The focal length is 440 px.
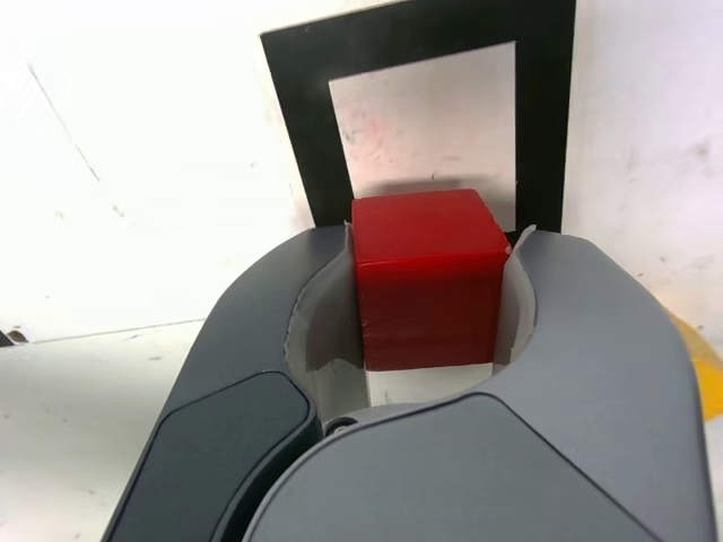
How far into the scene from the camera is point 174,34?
0.458 ft

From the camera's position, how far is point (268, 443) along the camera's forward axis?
0.211 ft

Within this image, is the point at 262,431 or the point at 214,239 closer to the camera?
the point at 262,431

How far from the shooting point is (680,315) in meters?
0.202

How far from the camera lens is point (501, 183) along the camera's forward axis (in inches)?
6.56

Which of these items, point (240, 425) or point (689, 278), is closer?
point (240, 425)

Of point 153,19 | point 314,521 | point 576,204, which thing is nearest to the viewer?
point 314,521

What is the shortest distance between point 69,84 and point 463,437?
0.552 feet

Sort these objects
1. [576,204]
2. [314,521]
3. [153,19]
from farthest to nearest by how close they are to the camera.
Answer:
[576,204] → [153,19] → [314,521]

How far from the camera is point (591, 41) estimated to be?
0.454ft

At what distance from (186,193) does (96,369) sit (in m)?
0.125

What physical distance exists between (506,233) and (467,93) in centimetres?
5.9

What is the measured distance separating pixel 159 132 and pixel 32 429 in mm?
219

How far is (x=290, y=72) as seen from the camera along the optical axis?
0.479ft

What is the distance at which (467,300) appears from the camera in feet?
0.380

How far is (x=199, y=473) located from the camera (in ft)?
0.203

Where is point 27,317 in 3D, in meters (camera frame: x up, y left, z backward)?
(-0.022, 0.160, -0.211)

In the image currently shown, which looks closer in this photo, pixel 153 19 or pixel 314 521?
pixel 314 521

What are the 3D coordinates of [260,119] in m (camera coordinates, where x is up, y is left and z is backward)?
(0.054, 0.034, -0.155)

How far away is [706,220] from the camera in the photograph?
174mm

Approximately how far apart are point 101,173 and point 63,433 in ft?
0.610

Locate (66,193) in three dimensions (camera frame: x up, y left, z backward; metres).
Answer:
(0.031, 0.116, -0.173)

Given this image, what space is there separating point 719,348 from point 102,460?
1.174ft
